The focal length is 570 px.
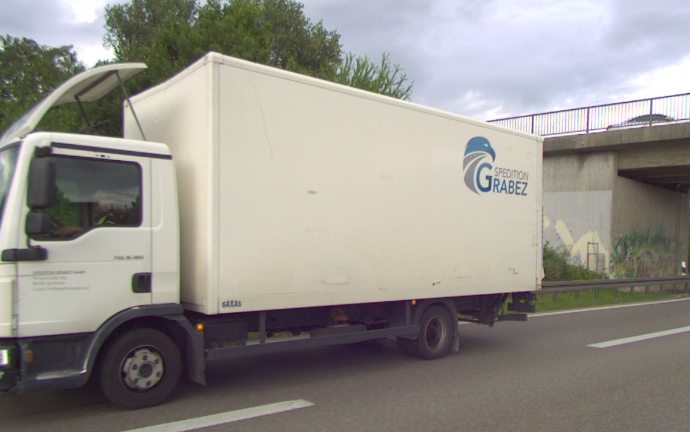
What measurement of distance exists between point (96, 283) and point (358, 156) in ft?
10.7

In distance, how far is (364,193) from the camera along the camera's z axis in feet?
23.2

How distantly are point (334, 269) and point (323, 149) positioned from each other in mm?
1353

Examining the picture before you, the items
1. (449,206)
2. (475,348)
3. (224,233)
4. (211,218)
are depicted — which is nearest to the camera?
(211,218)

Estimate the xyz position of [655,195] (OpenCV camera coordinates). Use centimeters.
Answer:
(1445, -91, 2640)

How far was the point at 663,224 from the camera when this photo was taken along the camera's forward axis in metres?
27.0

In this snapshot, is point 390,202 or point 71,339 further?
point 390,202

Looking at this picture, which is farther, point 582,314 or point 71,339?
point 582,314

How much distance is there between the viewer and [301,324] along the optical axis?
7.51m

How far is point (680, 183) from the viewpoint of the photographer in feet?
93.6

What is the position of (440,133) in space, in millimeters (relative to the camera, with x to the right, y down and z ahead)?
(1320, -1086, 8000)

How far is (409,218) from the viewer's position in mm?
7577

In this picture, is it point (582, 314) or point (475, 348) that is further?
point (582, 314)

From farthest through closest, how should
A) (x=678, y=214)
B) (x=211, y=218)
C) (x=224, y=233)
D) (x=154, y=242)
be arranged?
(x=678, y=214)
(x=224, y=233)
(x=211, y=218)
(x=154, y=242)

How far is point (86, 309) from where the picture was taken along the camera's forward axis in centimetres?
516

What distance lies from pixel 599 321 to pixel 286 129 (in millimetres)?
9289

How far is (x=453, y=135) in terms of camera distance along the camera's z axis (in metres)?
8.16

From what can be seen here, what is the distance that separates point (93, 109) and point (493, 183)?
563 cm

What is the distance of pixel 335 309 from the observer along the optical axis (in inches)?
301

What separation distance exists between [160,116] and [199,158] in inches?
95.6

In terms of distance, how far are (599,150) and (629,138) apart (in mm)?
1570

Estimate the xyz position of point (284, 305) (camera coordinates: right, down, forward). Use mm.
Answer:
(-671, 946, 6286)

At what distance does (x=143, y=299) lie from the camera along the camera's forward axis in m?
5.49
